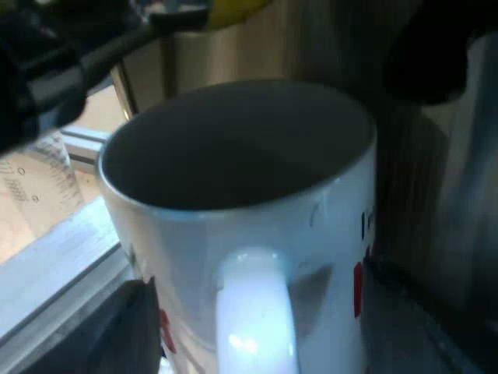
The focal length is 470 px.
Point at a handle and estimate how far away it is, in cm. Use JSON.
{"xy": [254, 323], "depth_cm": 9.5}
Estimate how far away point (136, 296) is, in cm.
9.8
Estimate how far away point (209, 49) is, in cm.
17.7
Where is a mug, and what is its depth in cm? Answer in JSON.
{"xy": [258, 276], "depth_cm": 10.5}
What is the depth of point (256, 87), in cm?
14.9
